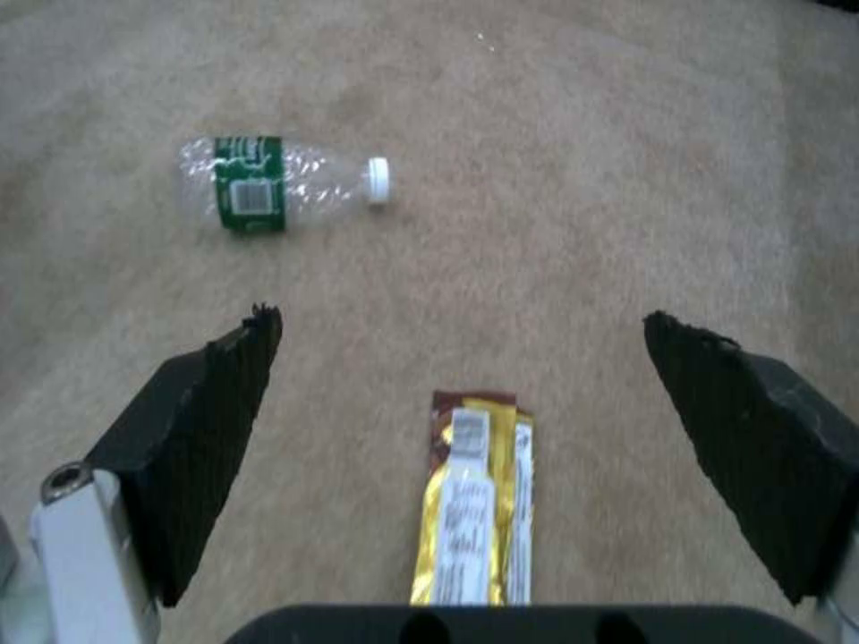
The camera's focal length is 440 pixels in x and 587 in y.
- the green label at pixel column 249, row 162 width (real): 5.3 centimeters
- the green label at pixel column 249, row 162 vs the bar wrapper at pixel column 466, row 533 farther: The green label
